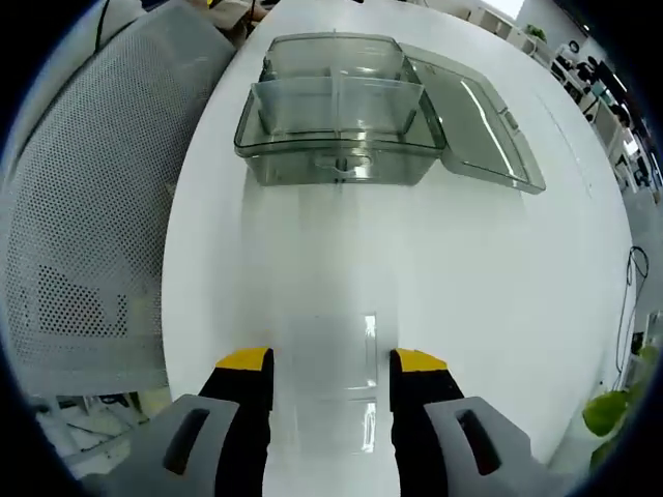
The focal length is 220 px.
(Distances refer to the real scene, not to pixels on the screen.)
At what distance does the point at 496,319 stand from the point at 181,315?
22.7cm

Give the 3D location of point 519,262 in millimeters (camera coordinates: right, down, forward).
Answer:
(154, 8, 132)

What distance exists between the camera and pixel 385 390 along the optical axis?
115 millimetres

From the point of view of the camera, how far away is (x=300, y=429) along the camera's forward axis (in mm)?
108

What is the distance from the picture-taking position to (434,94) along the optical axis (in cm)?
13.6

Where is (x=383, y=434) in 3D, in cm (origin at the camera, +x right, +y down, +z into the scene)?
(3.5, 12.3, 10.7)

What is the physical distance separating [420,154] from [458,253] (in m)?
0.073

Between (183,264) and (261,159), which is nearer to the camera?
(261,159)

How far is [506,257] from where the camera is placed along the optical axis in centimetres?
13.3

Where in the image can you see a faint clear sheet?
(365, 357)

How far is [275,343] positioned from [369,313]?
6.0 cm

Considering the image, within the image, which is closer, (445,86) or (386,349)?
(386,349)

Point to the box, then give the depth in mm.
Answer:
[332,167], 119 mm

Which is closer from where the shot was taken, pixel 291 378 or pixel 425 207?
pixel 291 378

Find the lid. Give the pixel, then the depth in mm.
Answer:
(471, 109), 140 mm

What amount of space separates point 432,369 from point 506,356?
10.5 centimetres

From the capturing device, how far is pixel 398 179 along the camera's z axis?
135 millimetres

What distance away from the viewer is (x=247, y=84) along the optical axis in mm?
172

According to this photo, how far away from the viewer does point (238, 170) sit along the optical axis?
146mm

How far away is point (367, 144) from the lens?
9.7 centimetres
